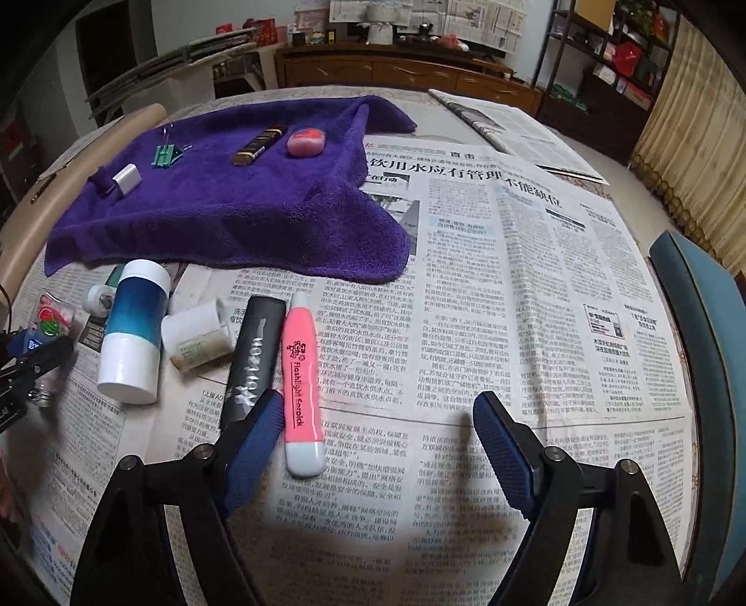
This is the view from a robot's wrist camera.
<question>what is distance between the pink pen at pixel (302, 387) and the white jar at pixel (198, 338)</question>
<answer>Roughly 5.2 cm.</answer>
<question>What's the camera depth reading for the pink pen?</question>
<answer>Roughly 11.6 cm.</answer>
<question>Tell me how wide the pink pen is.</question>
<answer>Roughly 1.5 cm.</answer>
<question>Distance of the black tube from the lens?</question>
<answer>Roughly 12.1 cm.</answer>
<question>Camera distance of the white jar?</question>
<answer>Roughly 11.0 cm.</answer>
